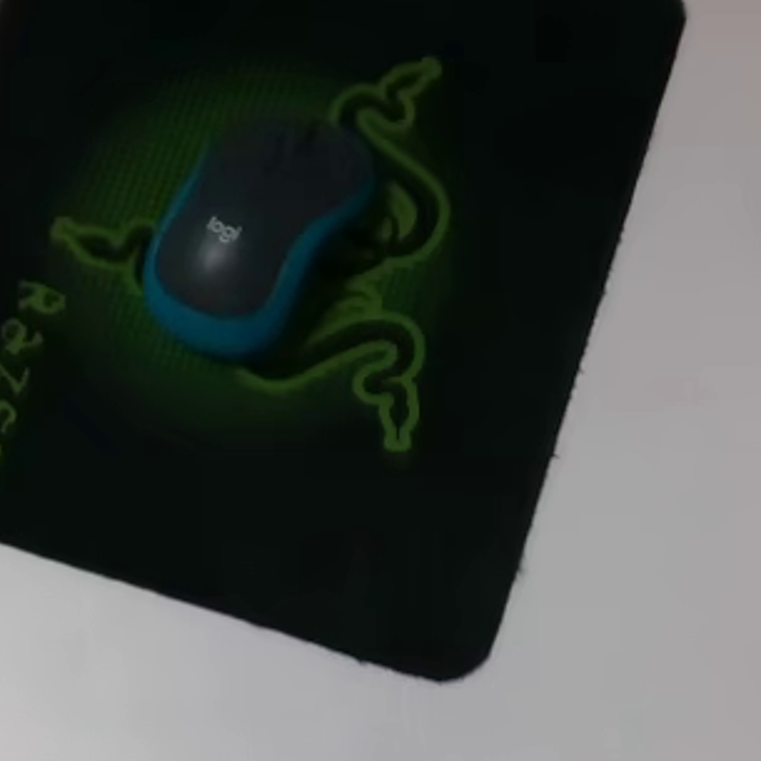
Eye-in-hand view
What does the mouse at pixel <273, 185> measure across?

52 millimetres.

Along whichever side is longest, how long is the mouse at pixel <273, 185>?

91 millimetres.

